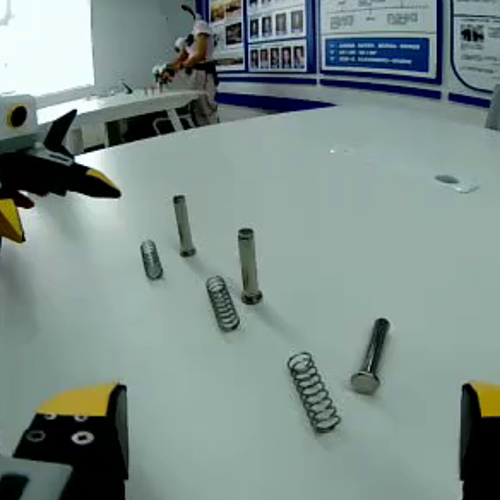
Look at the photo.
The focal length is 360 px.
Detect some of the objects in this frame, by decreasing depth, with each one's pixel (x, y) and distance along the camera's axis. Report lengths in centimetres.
1. metal pin: [187, 247], 32.9 cm
2. metal spring: [149, 255], 31.0 cm
3. metal pin: [250, 293], 26.5 cm
4. metal spring: [226, 315], 24.7 cm
5. metal pin: [365, 380], 18.3 cm
6. metal spring: [315, 399], 17.9 cm

